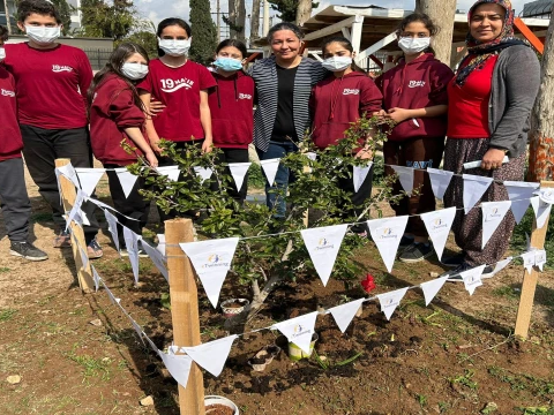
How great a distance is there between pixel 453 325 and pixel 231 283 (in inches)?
69.5

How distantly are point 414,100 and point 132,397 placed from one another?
3.22 meters

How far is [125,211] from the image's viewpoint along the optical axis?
440 cm

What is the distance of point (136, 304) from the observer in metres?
3.70

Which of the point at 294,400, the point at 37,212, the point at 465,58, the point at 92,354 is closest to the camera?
the point at 294,400

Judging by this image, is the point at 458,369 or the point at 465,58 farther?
the point at 465,58

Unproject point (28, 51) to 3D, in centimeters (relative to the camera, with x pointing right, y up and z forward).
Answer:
(-225, 141, 434)

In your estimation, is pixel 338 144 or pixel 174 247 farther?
pixel 338 144

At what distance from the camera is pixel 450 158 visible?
386cm

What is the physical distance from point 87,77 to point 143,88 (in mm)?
793

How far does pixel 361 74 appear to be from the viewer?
4.39 m

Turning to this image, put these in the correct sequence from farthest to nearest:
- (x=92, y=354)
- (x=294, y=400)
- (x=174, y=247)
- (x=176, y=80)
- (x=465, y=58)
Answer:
1. (x=176, y=80)
2. (x=465, y=58)
3. (x=92, y=354)
4. (x=294, y=400)
5. (x=174, y=247)

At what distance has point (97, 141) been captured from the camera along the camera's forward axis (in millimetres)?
4165

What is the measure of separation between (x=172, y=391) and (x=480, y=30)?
10.5 ft

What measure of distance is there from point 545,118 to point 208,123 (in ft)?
15.5

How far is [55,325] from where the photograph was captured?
346cm

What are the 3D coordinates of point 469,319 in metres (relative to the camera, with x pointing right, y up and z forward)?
(1.43, -0.84, 3.48)

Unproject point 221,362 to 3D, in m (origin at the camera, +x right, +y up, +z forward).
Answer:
(-0.25, -0.70, 2.15)

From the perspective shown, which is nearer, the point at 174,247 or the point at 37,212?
the point at 174,247

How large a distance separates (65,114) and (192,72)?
1267mm

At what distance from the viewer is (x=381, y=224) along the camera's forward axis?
2597mm

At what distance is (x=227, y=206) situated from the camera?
3023 mm

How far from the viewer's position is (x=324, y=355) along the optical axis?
299 cm
